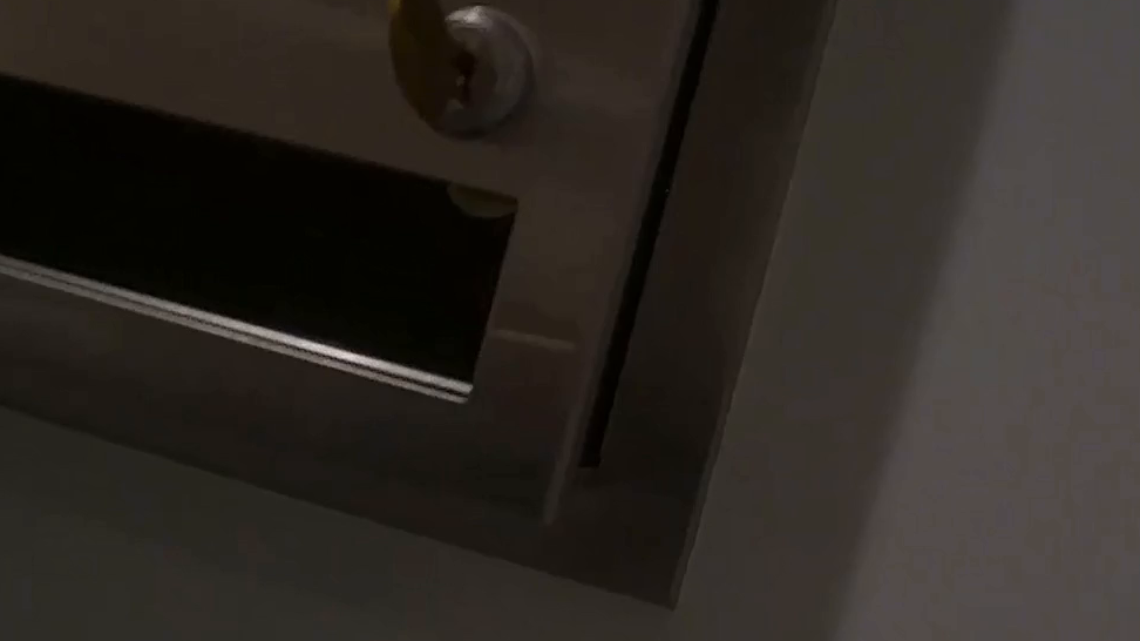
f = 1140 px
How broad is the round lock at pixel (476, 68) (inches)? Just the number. 1.1
